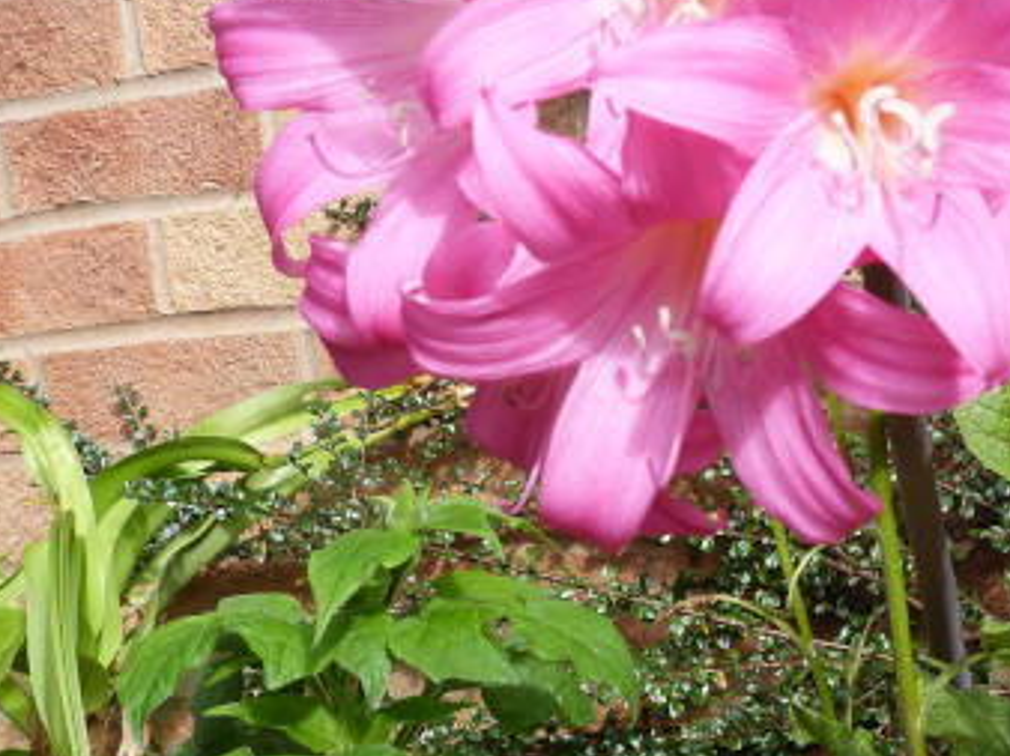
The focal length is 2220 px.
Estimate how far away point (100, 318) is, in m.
1.48
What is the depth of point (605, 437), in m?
0.56
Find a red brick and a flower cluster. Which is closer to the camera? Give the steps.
Red brick: pixel (171, 378), depth: about 145.7 cm
Flower cluster: pixel (778, 138), depth: about 52.4 cm
Depths: 52.4 < 145.7
Closer: flower cluster
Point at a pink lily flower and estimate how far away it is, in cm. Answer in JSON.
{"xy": [354, 82], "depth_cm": 60.6}
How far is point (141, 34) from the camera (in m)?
1.44
